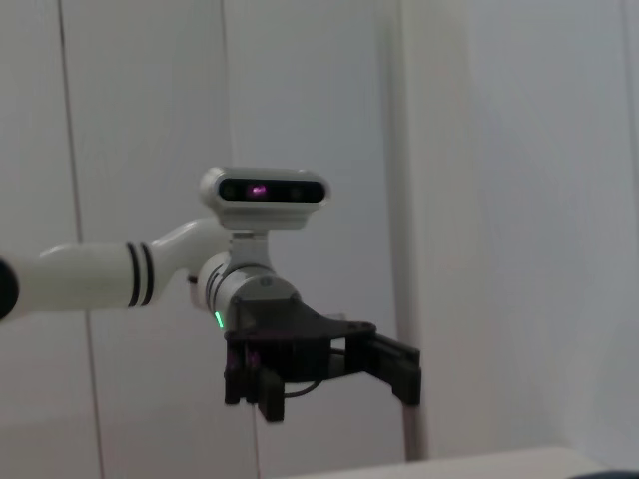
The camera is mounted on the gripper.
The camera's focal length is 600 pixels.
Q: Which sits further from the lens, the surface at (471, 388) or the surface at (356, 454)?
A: The surface at (356, 454), I'd say.
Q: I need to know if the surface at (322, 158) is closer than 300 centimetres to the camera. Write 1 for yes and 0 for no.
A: 1
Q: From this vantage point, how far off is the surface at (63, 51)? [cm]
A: The surface at (63, 51) sits about 144 centimetres away.
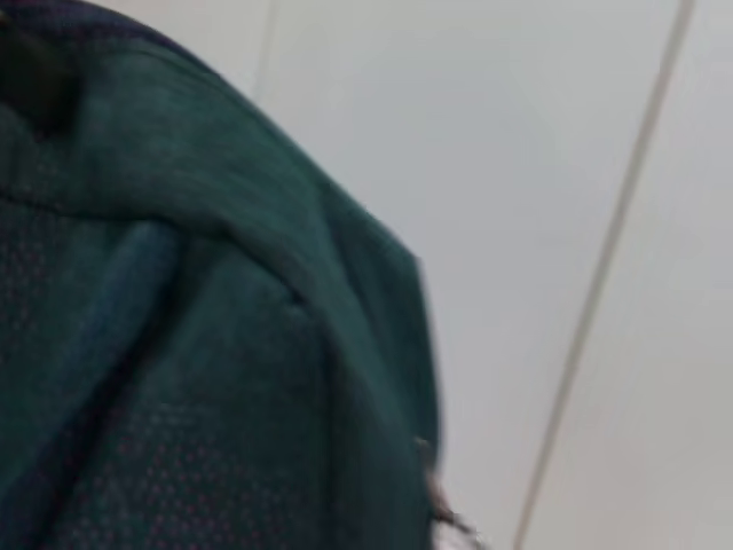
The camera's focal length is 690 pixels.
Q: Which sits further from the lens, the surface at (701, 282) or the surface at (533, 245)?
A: The surface at (533, 245), I'd say.
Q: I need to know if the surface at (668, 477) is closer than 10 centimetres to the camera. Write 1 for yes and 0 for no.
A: 0
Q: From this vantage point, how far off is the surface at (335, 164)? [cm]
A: The surface at (335, 164) sits about 51 centimetres away.
